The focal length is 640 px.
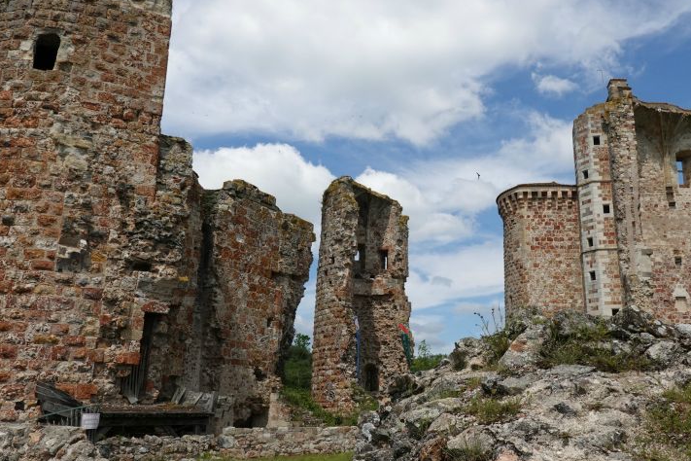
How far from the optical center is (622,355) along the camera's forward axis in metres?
4.34

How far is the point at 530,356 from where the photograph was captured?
4638 mm

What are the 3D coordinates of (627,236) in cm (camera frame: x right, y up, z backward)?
(1045, -24, -2296)

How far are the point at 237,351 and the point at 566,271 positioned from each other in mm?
14991

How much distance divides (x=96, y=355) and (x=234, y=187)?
6.05 m

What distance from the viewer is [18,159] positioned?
9.00 metres

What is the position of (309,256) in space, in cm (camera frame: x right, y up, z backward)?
(-86, -63, -1561)

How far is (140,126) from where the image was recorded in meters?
9.73

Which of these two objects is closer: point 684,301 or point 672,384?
point 672,384

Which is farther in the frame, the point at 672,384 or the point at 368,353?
the point at 368,353

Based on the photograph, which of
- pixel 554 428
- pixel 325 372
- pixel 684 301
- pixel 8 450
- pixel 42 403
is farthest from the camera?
pixel 684 301

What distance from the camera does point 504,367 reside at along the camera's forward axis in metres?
4.60

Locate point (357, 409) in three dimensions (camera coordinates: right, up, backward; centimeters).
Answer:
(33, -479, -1696)

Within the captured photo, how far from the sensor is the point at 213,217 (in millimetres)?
13644

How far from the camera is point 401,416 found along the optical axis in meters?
4.72

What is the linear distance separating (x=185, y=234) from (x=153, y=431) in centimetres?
315

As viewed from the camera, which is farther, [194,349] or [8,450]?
[194,349]

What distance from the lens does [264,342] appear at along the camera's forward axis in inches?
567

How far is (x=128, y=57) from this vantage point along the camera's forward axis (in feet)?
32.3

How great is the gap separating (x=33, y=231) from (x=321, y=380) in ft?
35.3

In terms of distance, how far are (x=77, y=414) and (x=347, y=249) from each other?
35.2 ft

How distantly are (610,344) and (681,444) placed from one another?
1.29 meters

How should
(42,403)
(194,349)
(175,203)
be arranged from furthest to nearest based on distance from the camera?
(194,349), (175,203), (42,403)
